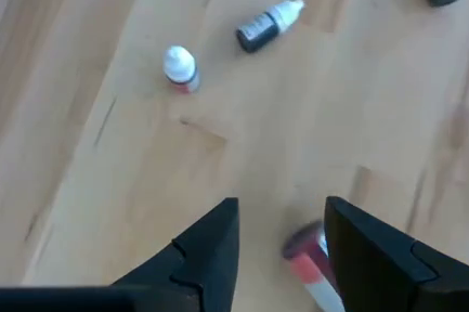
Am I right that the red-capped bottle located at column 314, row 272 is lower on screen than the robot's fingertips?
yes
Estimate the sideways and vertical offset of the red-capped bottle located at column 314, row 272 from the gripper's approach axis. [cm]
right: 2.2 cm / down: 7.1 cm
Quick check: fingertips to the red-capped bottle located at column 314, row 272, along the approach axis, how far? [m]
0.062 m
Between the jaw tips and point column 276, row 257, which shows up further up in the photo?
the jaw tips
